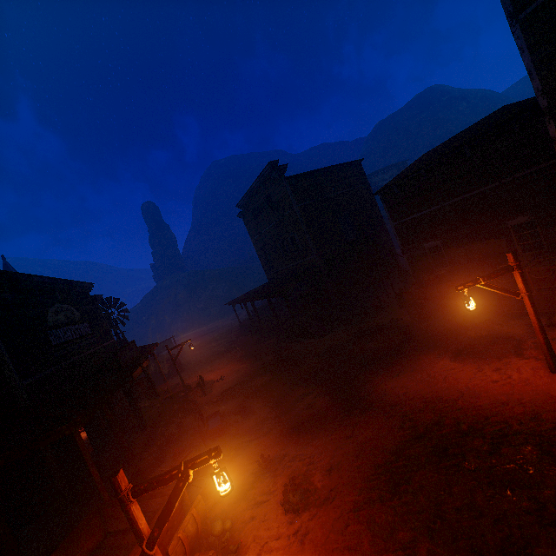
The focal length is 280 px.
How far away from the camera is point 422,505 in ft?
17.8

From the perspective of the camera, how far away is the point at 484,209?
12414 mm

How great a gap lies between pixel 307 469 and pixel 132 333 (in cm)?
7814

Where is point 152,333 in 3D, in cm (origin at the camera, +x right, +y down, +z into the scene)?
(-3144, 1382, 6962)

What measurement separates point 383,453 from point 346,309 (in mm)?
14571

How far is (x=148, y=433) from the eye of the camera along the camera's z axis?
472 inches

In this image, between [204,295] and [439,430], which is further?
[204,295]

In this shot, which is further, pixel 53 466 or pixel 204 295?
pixel 204 295

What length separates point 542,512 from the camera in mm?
4559

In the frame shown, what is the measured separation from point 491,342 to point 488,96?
97662mm

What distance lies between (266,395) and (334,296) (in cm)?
1039

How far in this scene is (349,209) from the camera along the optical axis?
23.0 meters

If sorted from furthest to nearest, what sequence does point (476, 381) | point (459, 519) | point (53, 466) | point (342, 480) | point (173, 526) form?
point (53, 466) → point (476, 381) → point (342, 480) → point (173, 526) → point (459, 519)

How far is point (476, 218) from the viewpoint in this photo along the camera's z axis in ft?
42.0

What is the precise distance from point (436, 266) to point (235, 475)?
14171mm

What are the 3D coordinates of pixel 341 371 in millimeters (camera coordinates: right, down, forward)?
(2828, 4136, 12312)

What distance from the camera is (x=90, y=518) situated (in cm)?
670

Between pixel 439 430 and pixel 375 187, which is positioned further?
pixel 375 187

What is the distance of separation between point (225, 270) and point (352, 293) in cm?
4954

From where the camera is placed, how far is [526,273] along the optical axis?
10133mm

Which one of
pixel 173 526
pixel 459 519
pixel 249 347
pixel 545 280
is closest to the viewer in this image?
pixel 459 519

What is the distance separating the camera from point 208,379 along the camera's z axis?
19328mm

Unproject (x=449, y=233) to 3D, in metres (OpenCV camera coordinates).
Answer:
(8.68, -2.26, 14.06)
